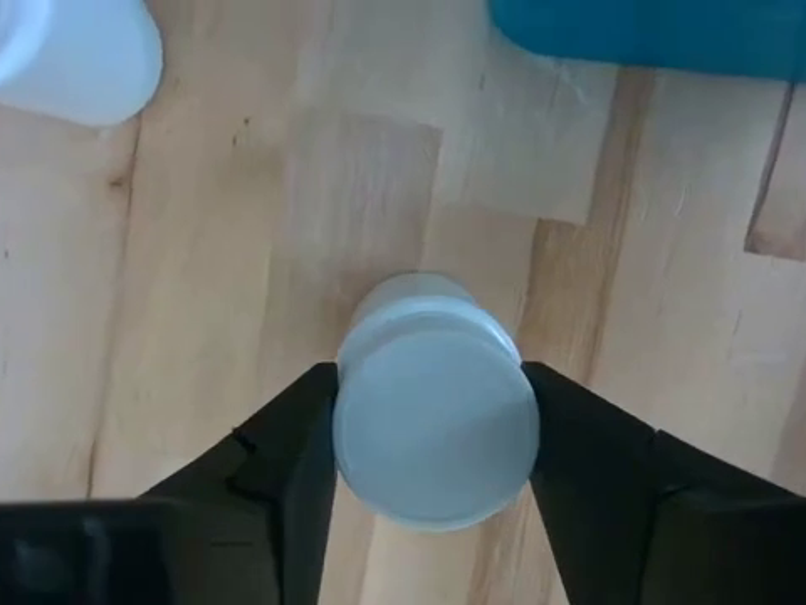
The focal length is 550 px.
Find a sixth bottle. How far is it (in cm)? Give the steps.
Position in the image: (435, 419)
Edges: (336, 401), (534, 401)
Size in the image = 534 − 336 = 198 px
Real size ≈ 3.3 cm
Depth = focal length × real size ÷ size in the image = 550 × 3.3 ÷ 198 = 9.2 cm
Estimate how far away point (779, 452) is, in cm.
15.8
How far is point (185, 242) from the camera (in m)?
0.16
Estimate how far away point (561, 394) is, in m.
0.09
